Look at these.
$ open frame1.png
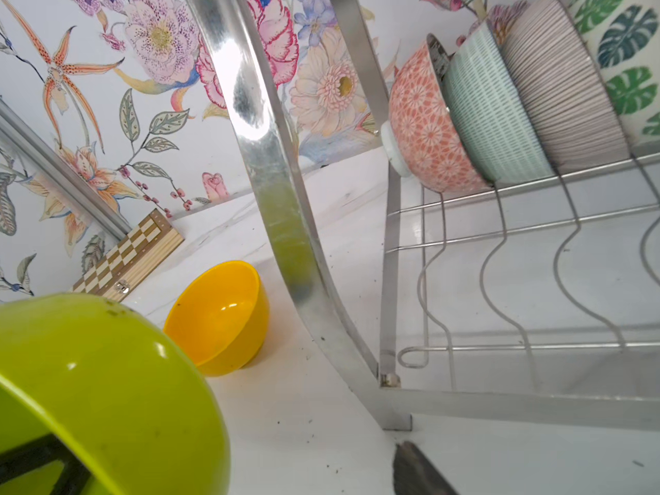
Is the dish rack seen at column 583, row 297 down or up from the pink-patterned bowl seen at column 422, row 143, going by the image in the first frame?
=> down
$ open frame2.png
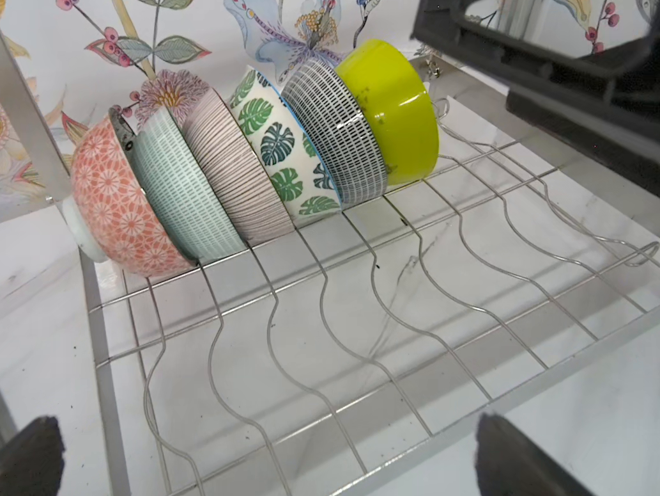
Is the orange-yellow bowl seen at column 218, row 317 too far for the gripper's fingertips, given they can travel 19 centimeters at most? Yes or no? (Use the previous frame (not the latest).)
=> Yes.
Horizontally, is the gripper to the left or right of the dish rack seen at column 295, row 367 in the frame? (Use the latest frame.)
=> left
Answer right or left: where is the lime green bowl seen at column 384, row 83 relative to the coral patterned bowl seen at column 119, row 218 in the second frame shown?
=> right
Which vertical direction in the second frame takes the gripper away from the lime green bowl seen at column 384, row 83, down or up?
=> down
